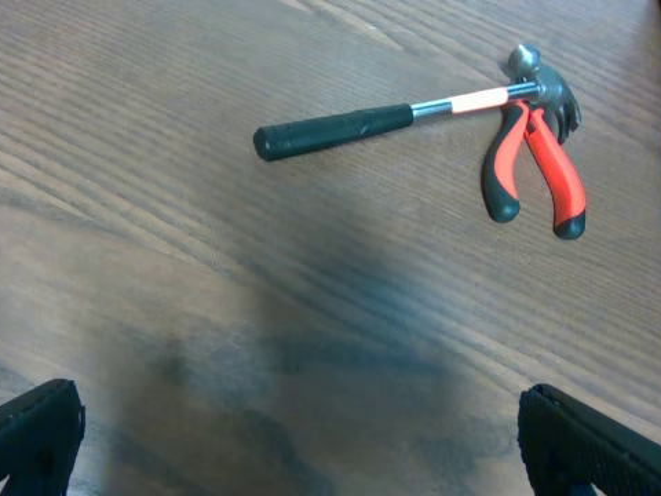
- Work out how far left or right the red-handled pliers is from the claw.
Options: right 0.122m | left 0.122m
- right 0.122m
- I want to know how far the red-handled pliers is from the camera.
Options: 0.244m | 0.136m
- 0.244m
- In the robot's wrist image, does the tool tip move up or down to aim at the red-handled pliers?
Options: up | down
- up
